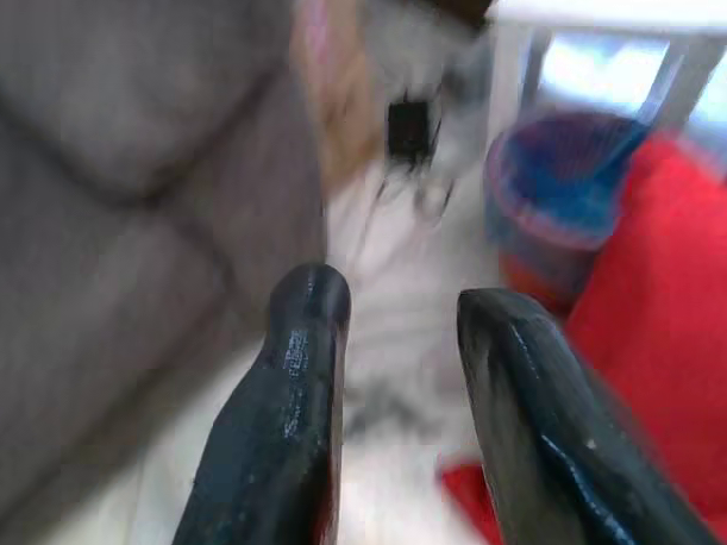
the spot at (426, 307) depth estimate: 34 inches
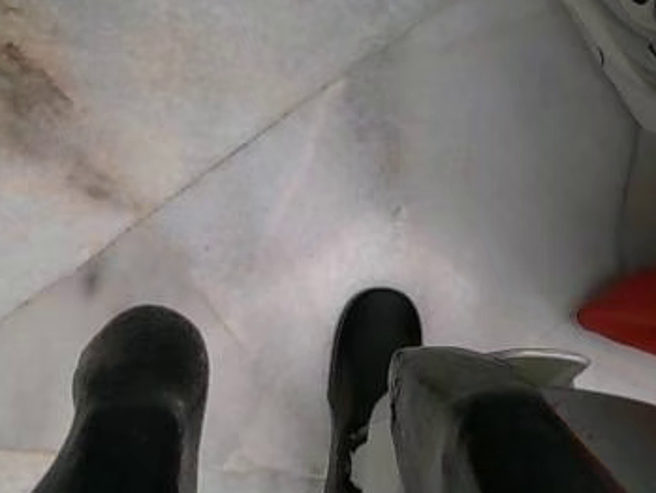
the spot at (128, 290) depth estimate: 24 inches
